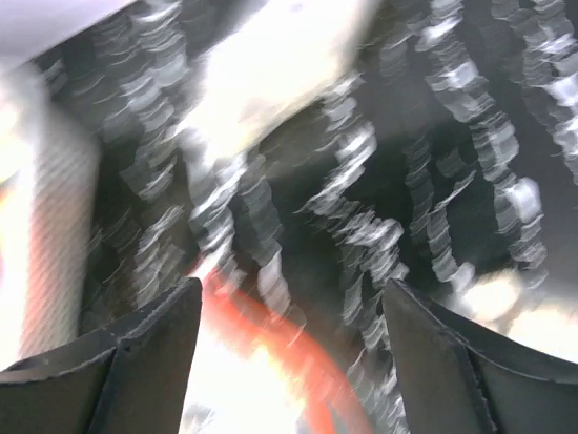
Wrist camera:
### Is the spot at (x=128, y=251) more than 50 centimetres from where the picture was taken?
no

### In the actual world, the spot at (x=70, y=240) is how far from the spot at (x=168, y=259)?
about 8.2 centimetres

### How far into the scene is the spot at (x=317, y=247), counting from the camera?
about 33.1 centimetres

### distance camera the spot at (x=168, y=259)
about 36.9 centimetres

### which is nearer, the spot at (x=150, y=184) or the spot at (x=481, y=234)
the spot at (x=481, y=234)

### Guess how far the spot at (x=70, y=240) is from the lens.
about 34.9 centimetres

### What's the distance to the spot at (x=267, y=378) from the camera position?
about 33.7 centimetres

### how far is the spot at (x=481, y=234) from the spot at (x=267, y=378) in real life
about 20.4 centimetres

